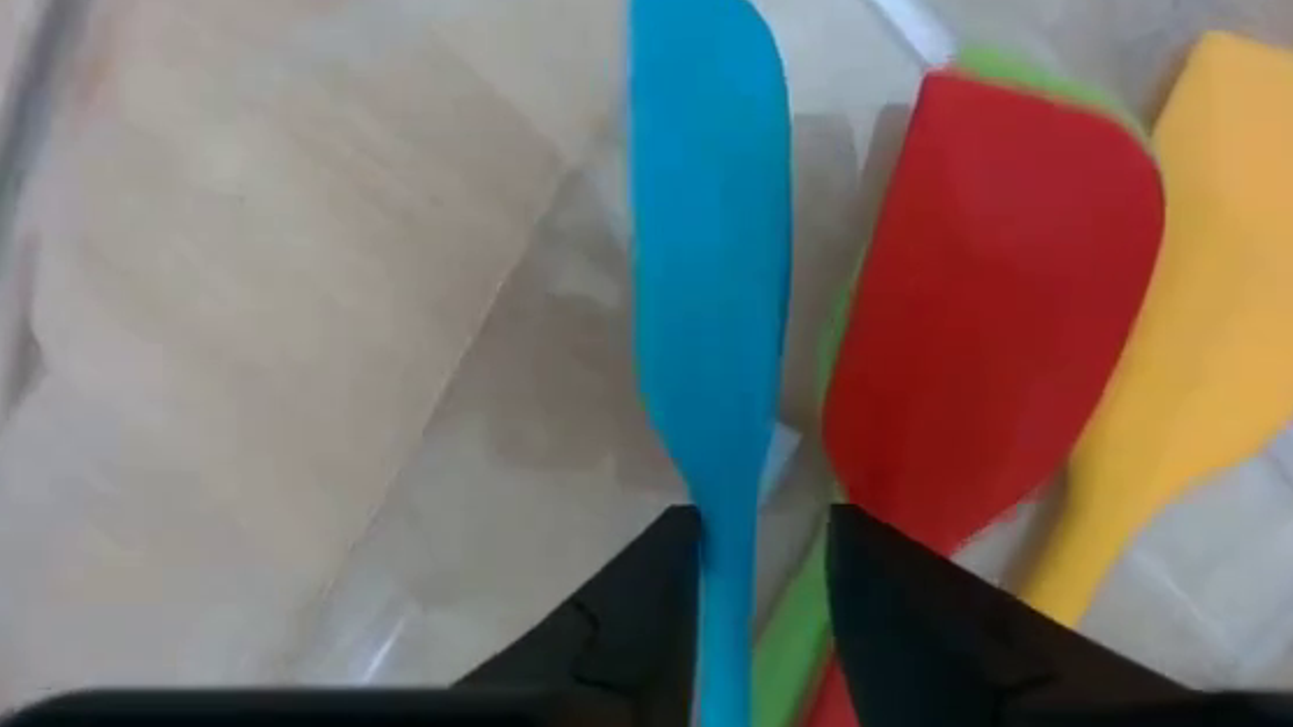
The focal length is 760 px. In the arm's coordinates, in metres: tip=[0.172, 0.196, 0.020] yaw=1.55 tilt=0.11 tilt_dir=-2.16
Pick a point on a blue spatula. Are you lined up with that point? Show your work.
Blue spatula: at (709, 217)
Going straight down, the gripper lands at: (758, 536)
Error right in the picture ≈ -0.008 m
Error up in the picture ≈ 0.045 m
Picture right, in the arm's axes = (cos(yaw), sin(yaw)) = (cos(1.55), sin(1.55)) = (0.021, 1.000)
Picture up, in the arm's axes = (-sin(yaw), cos(yaw)) = (-1.000, 0.021)
Move = error right × picture right + error up × picture up = -0.008 × (0.021, 1.000) + 0.045 × (-1.000, 0.021) = (-0.045, -0.007) m
Target = tip + move = (0.172, 0.196) + (-0.045, -0.007) = (0.127, 0.189) m
Distance to move = √((-0.045)² + (-0.007)²) = 0.046 m
Lined up (within 0.02 m)? 0.046 ≥ 0.02, so no
